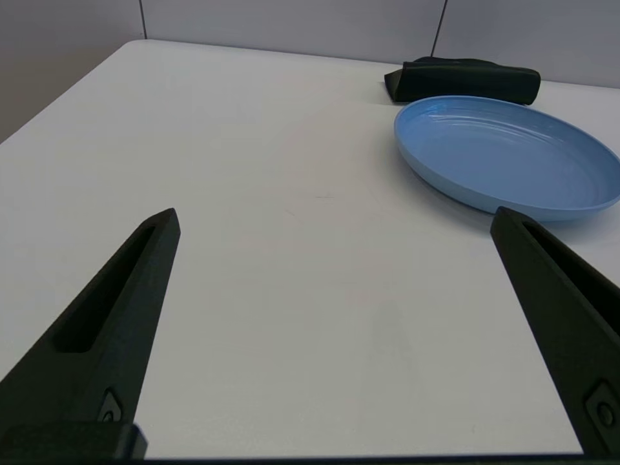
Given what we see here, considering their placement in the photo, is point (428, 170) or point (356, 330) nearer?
point (356, 330)

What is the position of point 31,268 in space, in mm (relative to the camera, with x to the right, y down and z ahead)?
(-171, 22, 253)

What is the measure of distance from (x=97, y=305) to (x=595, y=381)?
99 mm

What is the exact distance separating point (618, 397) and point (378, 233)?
234 millimetres

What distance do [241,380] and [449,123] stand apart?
1.125ft

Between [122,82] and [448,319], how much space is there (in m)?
0.431

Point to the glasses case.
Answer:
[462, 80]

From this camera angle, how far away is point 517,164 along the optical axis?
1.278 feet

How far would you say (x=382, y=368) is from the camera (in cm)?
22.0

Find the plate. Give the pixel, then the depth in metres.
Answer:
(509,155), 0.401 metres

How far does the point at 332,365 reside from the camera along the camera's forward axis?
219 millimetres

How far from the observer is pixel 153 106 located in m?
0.429

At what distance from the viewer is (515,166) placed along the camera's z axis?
15.17 inches

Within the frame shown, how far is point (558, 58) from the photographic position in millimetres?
572

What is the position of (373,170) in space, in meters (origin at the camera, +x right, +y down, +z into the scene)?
(0.056, -0.055, 0.370)

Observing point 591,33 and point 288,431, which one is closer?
point 288,431

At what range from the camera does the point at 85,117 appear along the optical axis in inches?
15.82

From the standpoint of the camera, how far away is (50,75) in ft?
1.996

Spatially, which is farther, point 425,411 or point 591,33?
point 591,33
